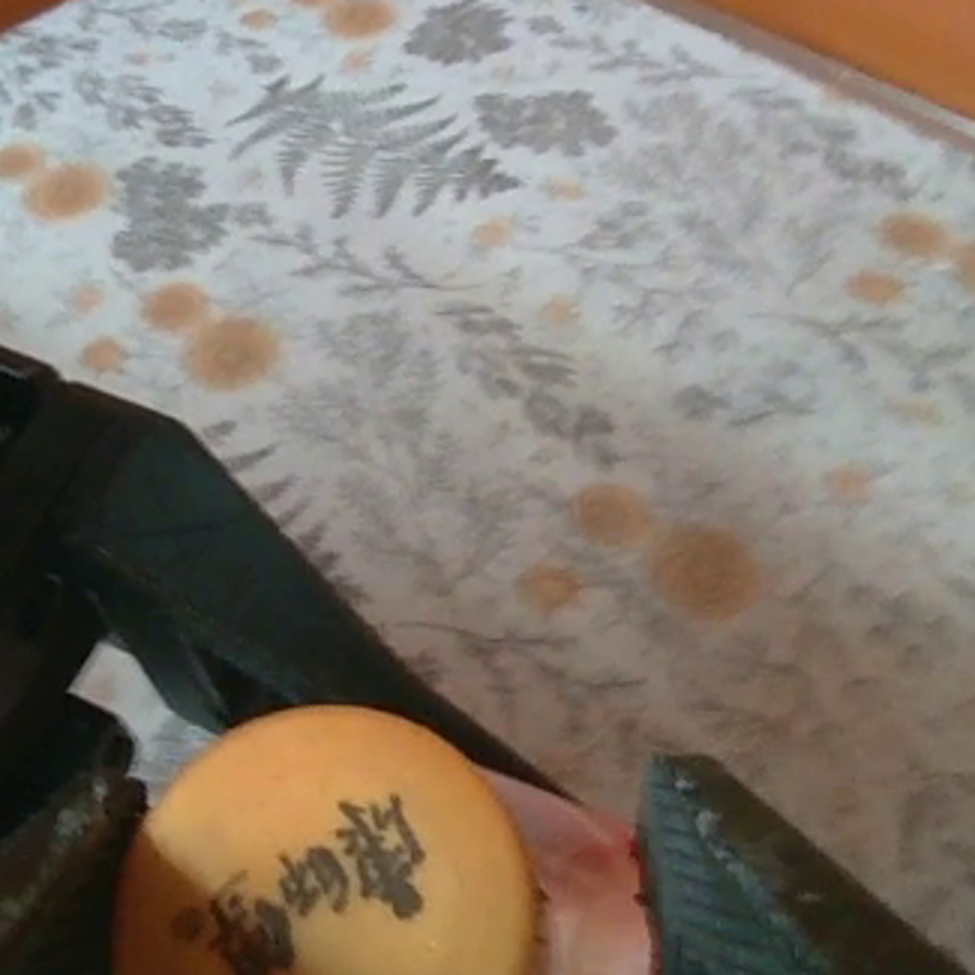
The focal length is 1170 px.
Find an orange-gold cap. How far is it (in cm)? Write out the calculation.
Position in the image: (325, 904)
Opposite edges: (118, 922), (538, 922)
Span in pixels = 538 - 118 = 420 px
Real span: about 2.8 cm
Depth = focal length * real span / span in pixels = 1170 * 2.8 / 420 = 7.8 cm
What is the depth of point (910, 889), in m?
0.34
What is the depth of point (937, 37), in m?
0.57
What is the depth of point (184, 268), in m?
0.54
